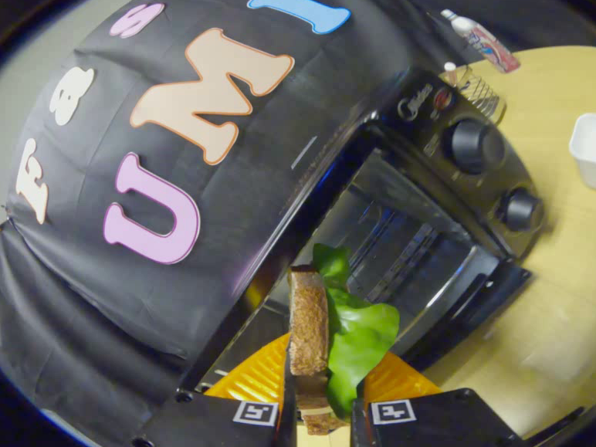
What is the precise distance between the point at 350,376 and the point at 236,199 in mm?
567

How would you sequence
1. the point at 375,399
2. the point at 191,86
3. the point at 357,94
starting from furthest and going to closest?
the point at 357,94
the point at 191,86
the point at 375,399

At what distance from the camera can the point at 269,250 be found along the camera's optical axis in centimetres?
11.8

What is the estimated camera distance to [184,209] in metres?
0.591

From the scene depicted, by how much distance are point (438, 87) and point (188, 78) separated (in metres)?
0.620

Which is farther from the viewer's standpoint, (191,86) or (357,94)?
(357,94)

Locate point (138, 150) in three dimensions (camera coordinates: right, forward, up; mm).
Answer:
(-407, 524, 212)

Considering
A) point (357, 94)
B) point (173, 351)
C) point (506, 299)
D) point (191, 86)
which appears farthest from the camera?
point (173, 351)

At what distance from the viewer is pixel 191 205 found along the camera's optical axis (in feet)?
1.939

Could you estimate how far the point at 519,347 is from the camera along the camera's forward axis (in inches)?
4.42

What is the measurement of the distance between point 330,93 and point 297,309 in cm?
62.6

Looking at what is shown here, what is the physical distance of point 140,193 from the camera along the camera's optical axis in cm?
56.0

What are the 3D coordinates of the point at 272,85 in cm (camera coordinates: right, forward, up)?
(-7.3, 53.3, 38.8)

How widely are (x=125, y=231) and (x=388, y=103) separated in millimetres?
721

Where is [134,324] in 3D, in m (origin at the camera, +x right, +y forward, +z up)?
(-0.573, 0.666, -0.379)

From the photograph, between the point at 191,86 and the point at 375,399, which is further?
the point at 191,86

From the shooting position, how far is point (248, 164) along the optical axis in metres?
0.582

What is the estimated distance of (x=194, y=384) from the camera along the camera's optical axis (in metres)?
0.139

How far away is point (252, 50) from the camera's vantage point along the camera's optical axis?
492 mm

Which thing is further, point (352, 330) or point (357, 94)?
point (357, 94)

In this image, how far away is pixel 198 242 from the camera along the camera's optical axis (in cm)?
62.4

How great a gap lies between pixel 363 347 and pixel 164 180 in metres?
0.619

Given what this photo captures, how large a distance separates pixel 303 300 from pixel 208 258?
593 millimetres
